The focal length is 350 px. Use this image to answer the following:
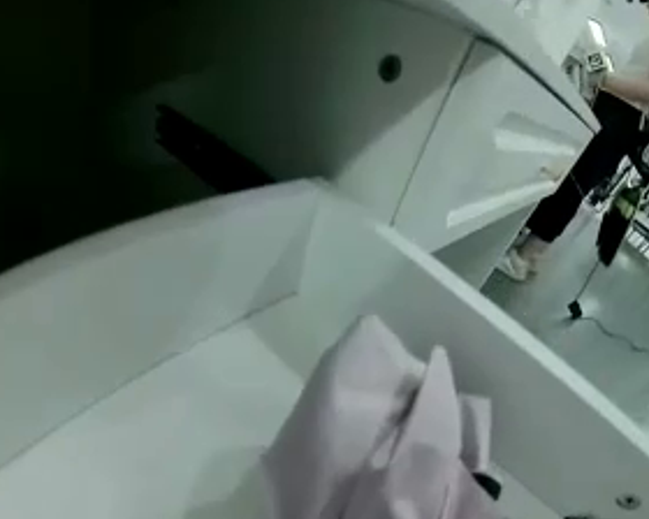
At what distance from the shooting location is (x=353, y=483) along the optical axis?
0.292 ft

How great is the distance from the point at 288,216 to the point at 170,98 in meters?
0.247

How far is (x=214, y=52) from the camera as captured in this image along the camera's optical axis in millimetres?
294

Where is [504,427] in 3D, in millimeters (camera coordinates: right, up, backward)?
(98, -91, -160)

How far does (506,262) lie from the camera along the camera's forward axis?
1.479 metres

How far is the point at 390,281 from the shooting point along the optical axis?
194 mm

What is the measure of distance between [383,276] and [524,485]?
0.155 meters

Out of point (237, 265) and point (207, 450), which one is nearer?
point (207, 450)

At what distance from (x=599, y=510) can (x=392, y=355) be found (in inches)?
6.55

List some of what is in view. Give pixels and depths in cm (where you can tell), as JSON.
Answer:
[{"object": "umbrella", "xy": [378, 457]}, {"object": "person", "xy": [633, 110], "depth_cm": 98.3}]

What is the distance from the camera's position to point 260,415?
0.175m

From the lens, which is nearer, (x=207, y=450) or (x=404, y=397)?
(x=404, y=397)

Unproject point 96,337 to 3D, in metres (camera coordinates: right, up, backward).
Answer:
(-0.102, -0.029, -0.147)

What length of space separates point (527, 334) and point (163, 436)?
19.1 cm

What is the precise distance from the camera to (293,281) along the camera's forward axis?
24.2cm

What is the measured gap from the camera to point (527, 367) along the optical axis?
0.482 feet

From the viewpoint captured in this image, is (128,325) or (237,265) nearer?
(128,325)

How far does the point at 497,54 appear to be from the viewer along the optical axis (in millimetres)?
168
